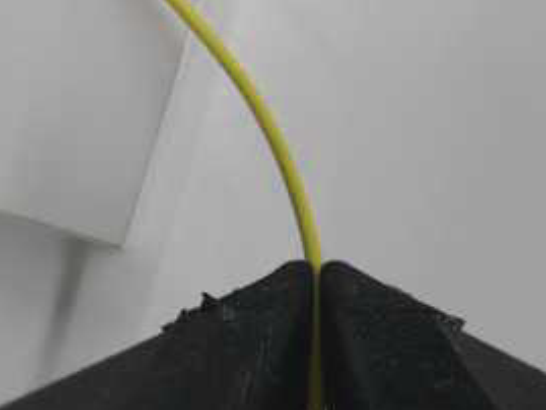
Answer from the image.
(1) If you stretched a string from pixel [134, 337] straight to pixel [504, 167], how long would it be?
A) 0.07 m
B) 0.16 m
C) 0.10 m
D) 0.24 m
Solution: A)
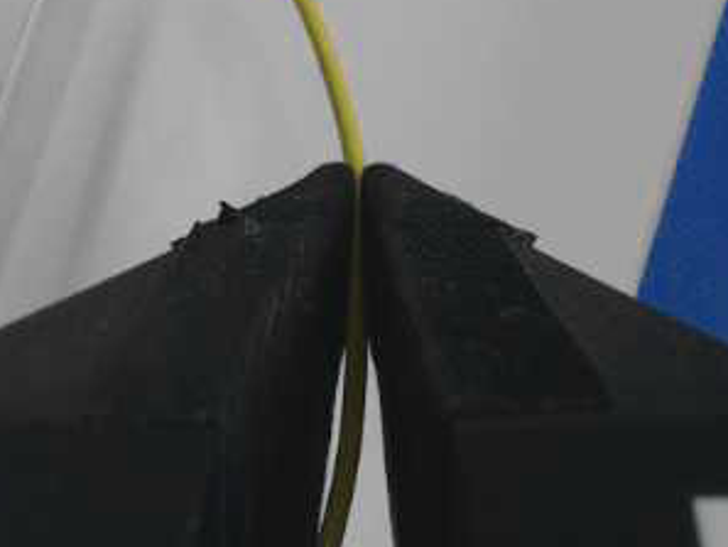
(2) If you stretched a string from pixel [464, 138] straight to pixel [403, 101], how long would it be?
A) 0.02 m
B) 0.01 m
Solution: B)
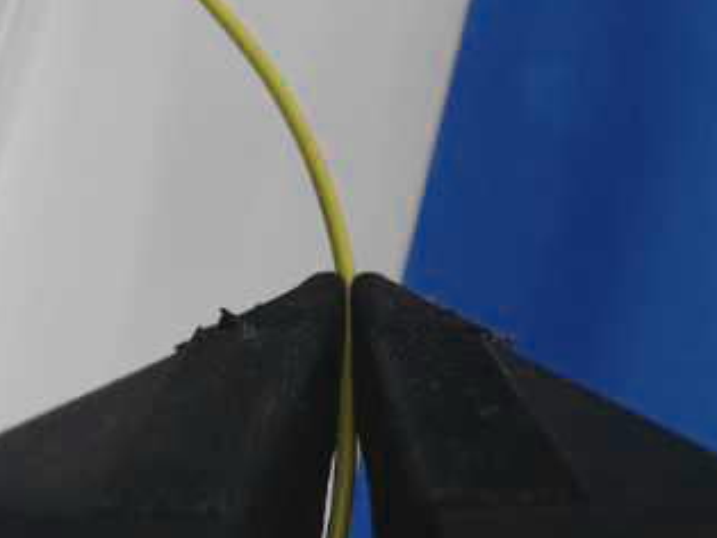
(3) If you stretched a string from pixel [340, 181] straight to pixel [169, 384], how long would it be?
A) 0.18 m
B) 0.12 m
C) 0.09 m
D) 0.26 m
Solution: A)
